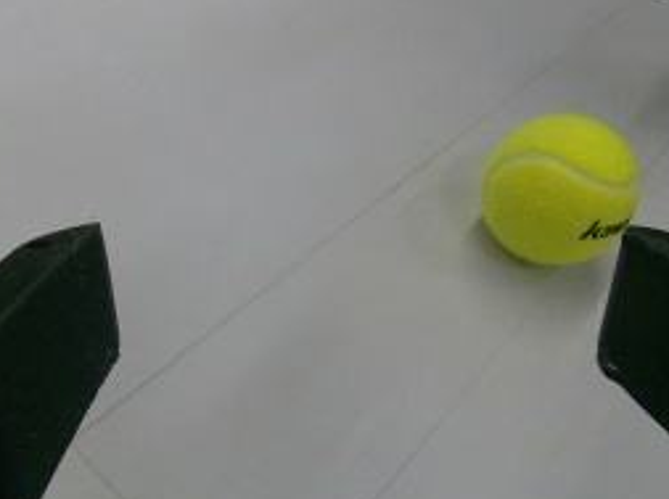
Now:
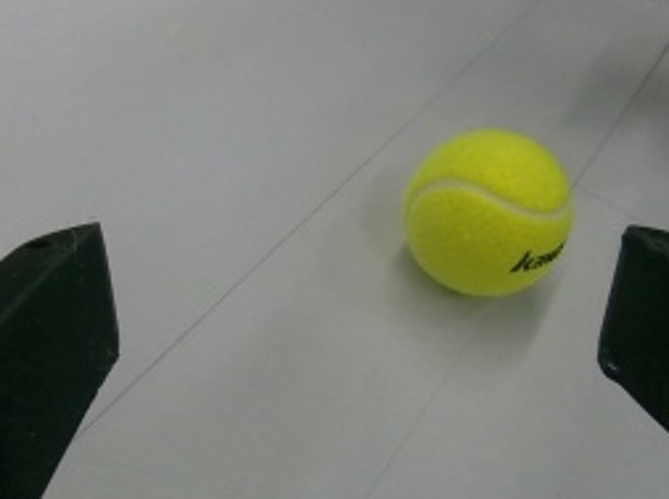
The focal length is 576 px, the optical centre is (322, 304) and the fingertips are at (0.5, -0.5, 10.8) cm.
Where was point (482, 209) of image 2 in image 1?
[558, 179]
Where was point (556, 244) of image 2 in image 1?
[623, 216]
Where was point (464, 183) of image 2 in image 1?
[542, 156]
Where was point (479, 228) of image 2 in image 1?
[554, 195]
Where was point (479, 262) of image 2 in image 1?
[551, 228]
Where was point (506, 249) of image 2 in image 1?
[577, 216]
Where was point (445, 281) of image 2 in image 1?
[516, 248]
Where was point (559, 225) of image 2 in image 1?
[627, 199]
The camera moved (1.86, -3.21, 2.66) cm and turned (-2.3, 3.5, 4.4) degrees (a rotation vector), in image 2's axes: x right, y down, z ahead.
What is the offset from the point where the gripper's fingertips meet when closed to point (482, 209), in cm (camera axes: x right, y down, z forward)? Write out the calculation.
Match in image 1: (558, 179)
Lens distortion: small
With the camera's turn undone = (558, 179) rotated by (2.3, -3.5, -4.4) degrees = (509, 141)
Parallax in y = 141 - 209 = -68 px
Pixels from centre = 141 - 304 = -163 px
Depth = (focal length · move down - pixels from centre · move ahead) / parallax = (576 · (-3.21) - (-163) · 2.66) / (-68) = (-1848.96 - (-433.58)) / (-68) = -1415.38 / (-68) = 20.8 cm
Right of the camera = (x - centre x) · depth / focal length = (482 - 322) · 20.8 / 576 = 5.8 cm
Down from the camera = (y - centre y) · depth / focal length = (209 - 304) · 20.8 / 576 = -3.4 cm
Offset = (right, down, depth) - fingertips = (5.8, -3.4, 20.8) - (0.5, -0.5, 10.8) = (5.3, -2.9, 10.0) cm
Between the fingers? no
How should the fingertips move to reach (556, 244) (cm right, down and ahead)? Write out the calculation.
Match in image 1: (623, 216)
Lens distortion: small
With the camera's turn undone = (623, 216) rotated by (2.3, -3.5, -4.4) degrees = (573, 174)
Parallax in y = 174 - 244 = -70 px
Pixels from centre = 174 - 304 = -130 px
Depth = (focal length · move down - pixels from centre · move ahead) / parallax = (576 · (-3.21) - (-130) · 2.66) / (-70) = (-1848.96 - (-345.8)) / (-70) = -1503.16 / (-70) = 21.5 cm
Right of the camera = (x - centre x) · depth / focal length = (556 - 322) · 21.5 / 576 = 8.7 cm
Down from the camera = (y - centre y) · depth / focal length = (244 - 304) · 21.5 / 576 = -2.2 cm
Offset = (right, down, depth) - fingertips = (8.7, -2.2, 21.5) - (0.5, -0.5, 10.8) = (8.2, -1.7, 10.7) cm
Between the fingers? no
